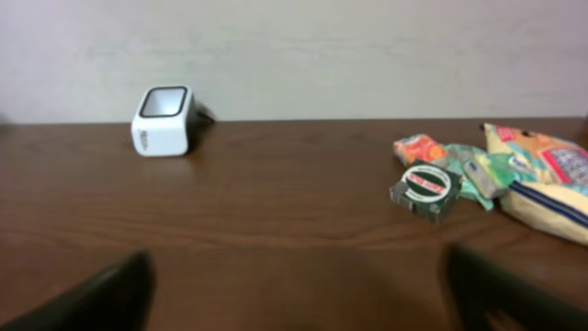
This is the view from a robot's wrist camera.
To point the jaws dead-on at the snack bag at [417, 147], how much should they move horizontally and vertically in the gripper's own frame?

Right 182 mm, then down 87 mm.

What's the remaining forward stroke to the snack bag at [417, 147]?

336 mm.

